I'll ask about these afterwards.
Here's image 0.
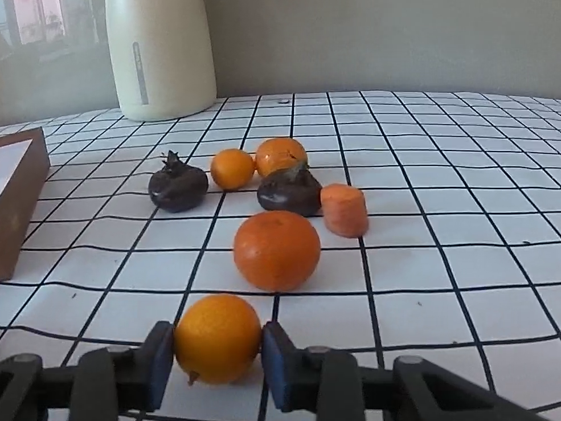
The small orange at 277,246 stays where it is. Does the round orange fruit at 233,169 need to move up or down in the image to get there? Down.
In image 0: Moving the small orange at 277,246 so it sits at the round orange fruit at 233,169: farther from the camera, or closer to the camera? Farther.
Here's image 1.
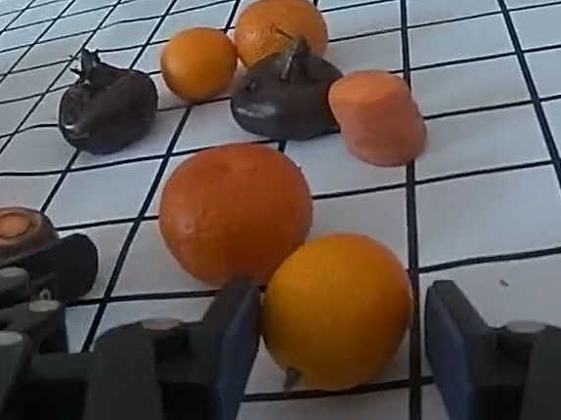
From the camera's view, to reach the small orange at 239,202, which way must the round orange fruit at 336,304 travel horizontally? Left.
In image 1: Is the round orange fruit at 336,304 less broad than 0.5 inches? No.
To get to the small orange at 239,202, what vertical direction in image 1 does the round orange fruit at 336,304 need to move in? Up.
